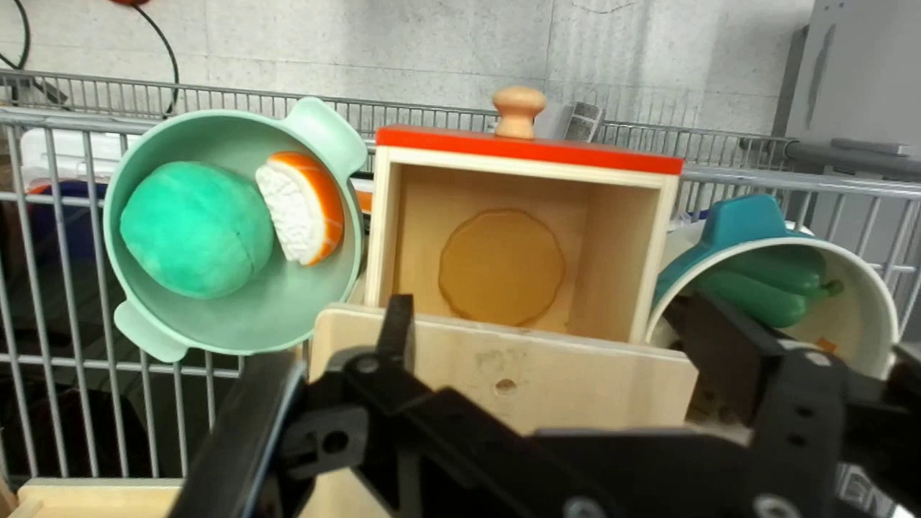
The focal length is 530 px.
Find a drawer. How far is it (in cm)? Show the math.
Pixel: (528, 149)
Edges: (374, 185), (666, 229)
Span in pixels = √((666 - 374)² + (229 - 185)²) = 295 px
Real span ≈ 11.0 cm
Distance = focal length · real span / span in pixels = 530 · 11.0 / 295 = 19.8 cm
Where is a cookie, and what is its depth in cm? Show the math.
Pixel: (501, 267)
Edges: (440, 256), (565, 274)
Span in pixels = √((565 - 440)² + (274 - 256)²) = 126 px
Real span ≈ 6.7 cm
Distance = focal length · real span / span in pixels = 530 · 6.7 / 126 = 28.2 cm
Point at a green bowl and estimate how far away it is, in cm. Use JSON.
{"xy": [237, 316], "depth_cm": 28.1}
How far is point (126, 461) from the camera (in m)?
0.347
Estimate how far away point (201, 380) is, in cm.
34.0
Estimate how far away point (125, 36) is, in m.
0.920
